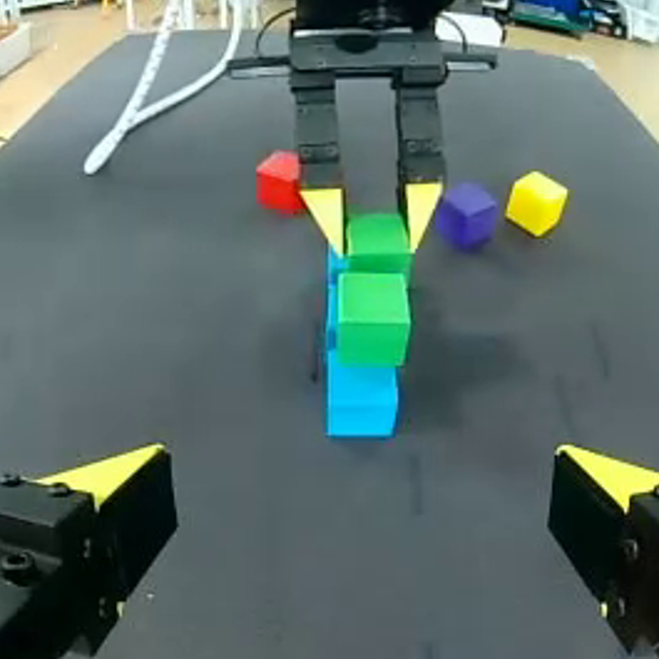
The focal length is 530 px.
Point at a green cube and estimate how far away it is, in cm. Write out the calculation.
Pixel: (374, 299)
Edges: (371, 363), (375, 274)
Span in pixels = sqrt((375 - 371)**2 + (363 - 274)**2) = 89 px
Actual span ~ 3.9 cm
Distance = focal length * actual span / span in pixels = 530 * 3.9 / 89 = 23.2 cm
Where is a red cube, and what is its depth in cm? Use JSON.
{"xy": [279, 170], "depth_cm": 34.6}
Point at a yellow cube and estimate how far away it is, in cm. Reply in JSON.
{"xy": [533, 207], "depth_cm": 35.9}
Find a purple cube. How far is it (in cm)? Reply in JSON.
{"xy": [468, 212], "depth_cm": 32.9}
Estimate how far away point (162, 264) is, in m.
0.310
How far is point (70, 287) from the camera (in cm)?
28.6
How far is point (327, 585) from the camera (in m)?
0.183
